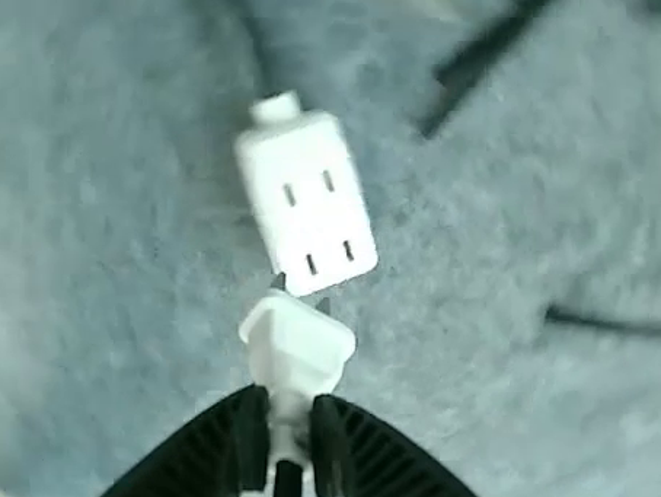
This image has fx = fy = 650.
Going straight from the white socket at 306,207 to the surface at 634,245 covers 11.2 cm.
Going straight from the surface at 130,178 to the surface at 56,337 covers 6.2 cm.
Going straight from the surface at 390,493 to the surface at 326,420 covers 2.2 cm.
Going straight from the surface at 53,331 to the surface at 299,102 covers 11.2 cm.
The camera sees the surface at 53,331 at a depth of 22.0 cm.
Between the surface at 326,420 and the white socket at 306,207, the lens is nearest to the surface at 326,420.
